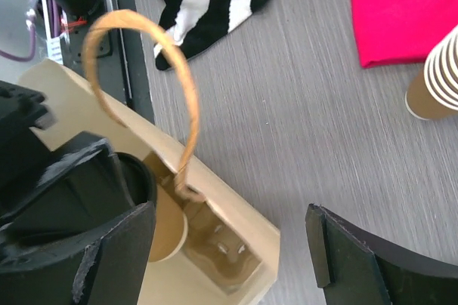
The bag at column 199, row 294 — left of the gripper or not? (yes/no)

Yes

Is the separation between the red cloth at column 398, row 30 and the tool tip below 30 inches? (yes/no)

Yes

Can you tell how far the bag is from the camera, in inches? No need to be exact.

~17 inches

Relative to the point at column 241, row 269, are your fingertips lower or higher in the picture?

Higher

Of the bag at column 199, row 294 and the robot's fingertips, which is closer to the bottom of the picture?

The bag at column 199, row 294

